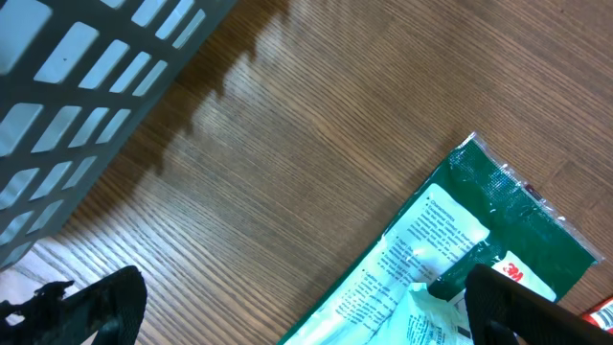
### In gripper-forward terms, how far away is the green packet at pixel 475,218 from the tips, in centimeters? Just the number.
11.4

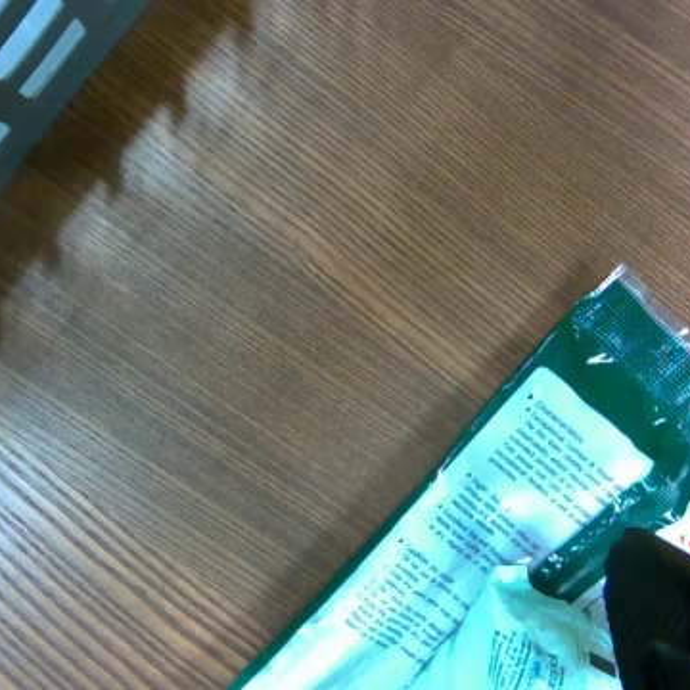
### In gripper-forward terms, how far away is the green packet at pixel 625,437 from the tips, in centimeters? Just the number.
11.4

